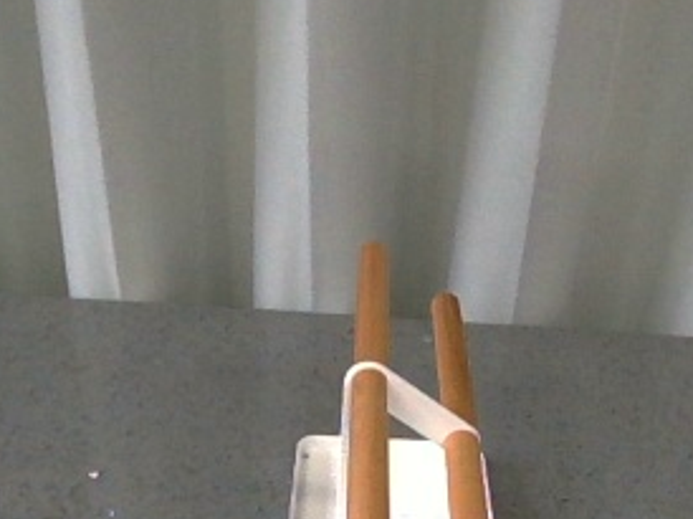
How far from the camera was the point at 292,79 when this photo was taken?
669mm

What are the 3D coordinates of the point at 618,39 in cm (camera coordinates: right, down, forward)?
(17.2, -13.8, 66.1)

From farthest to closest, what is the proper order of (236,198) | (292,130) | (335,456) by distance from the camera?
1. (236,198)
2. (292,130)
3. (335,456)

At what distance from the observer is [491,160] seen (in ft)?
2.298

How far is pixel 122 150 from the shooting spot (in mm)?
700

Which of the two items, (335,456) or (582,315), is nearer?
(335,456)

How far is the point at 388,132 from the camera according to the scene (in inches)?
27.57

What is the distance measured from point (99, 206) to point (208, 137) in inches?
3.58

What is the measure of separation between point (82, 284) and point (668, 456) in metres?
0.436

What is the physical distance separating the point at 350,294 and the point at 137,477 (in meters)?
0.246

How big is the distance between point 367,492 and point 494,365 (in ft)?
1.251

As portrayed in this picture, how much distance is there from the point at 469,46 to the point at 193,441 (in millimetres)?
311

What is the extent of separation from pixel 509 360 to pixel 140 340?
0.260 meters

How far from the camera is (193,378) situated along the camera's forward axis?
2.179 feet

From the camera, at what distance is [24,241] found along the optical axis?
78.6cm

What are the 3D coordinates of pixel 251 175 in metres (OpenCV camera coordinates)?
(-0.068, -0.058, 0.731)

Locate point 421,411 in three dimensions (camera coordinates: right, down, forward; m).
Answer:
(0.031, 0.064, 0.418)

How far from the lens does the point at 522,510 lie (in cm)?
55.4

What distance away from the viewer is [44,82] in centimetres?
70.3

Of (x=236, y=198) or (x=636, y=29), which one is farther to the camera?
(x=236, y=198)

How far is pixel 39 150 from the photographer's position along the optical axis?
739 mm

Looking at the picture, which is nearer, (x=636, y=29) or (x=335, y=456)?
(x=335, y=456)

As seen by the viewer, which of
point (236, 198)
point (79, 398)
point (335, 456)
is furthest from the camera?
point (236, 198)
